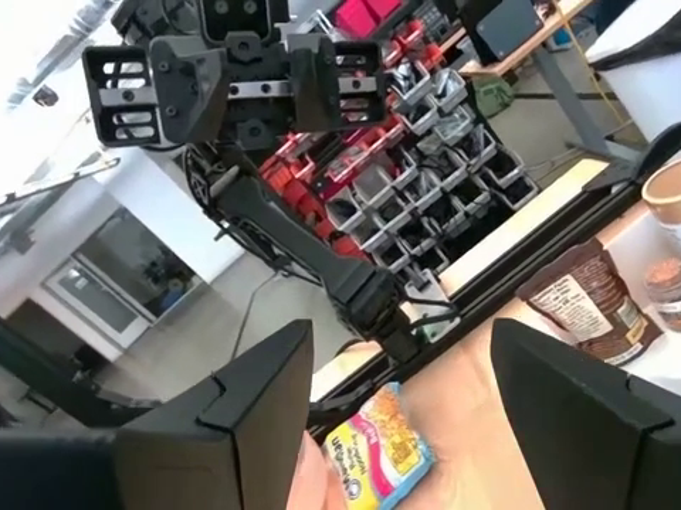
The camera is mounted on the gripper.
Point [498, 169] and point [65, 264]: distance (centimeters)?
Around 471.7 cm, point to point.
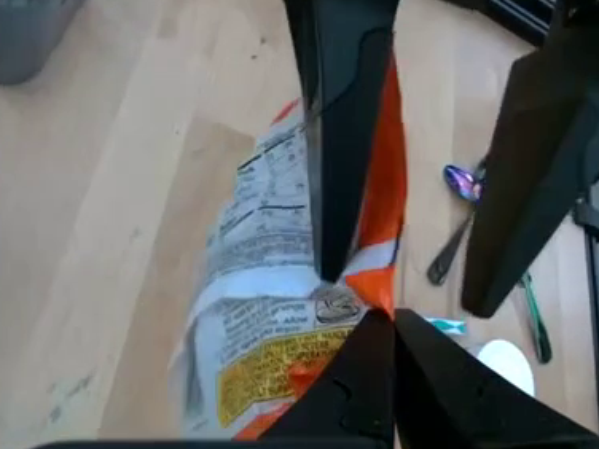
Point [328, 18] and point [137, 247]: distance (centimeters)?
Around 25.8 cm, point to point.
